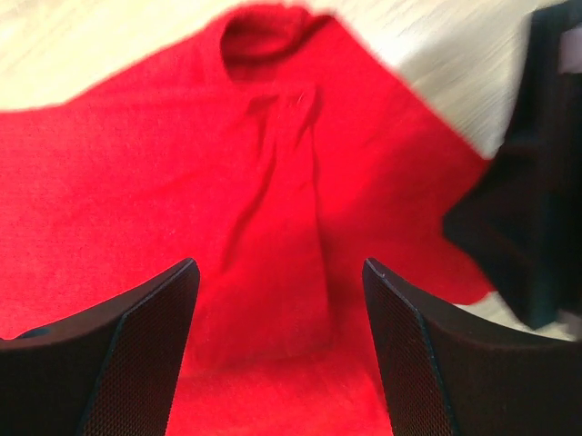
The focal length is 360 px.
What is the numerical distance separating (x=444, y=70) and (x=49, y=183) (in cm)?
23.0

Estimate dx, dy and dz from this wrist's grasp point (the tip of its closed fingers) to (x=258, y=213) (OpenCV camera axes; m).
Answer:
(-0.013, -0.021, 0.048)

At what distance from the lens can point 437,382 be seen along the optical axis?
0.242 ft

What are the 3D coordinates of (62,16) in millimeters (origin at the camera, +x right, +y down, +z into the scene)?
(-129, -115, 196)

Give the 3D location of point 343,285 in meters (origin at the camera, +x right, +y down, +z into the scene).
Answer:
(0.028, 0.036, 0.202)

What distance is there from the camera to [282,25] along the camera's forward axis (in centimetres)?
18.4

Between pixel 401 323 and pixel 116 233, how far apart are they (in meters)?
0.170

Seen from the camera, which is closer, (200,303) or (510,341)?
(510,341)

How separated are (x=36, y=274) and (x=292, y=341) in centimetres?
15.6

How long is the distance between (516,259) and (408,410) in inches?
3.24

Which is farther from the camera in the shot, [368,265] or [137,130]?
[137,130]

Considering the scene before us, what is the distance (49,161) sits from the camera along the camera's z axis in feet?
0.666

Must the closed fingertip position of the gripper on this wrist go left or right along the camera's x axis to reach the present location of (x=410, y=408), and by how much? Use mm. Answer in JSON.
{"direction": "right", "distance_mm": 36}

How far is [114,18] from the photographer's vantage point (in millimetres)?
195

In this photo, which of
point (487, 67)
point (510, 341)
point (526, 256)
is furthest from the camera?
point (487, 67)

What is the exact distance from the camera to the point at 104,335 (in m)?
0.077

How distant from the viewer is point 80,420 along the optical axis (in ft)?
0.232

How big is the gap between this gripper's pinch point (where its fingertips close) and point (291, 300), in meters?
0.058

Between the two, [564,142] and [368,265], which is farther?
[368,265]

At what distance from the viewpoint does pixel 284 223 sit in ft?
0.648

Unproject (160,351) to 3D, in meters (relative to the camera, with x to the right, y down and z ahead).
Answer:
(-0.041, 0.039, 0.108)

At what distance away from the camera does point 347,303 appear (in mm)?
204

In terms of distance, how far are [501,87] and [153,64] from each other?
0.619 ft

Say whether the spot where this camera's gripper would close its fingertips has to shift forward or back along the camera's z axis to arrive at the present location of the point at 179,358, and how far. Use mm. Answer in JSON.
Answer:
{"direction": "back", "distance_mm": 24}

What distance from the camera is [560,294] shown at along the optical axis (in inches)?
4.47

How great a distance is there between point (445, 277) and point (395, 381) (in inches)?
4.30

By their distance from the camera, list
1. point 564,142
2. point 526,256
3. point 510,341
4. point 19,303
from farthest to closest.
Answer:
point 19,303 → point 526,256 → point 564,142 → point 510,341
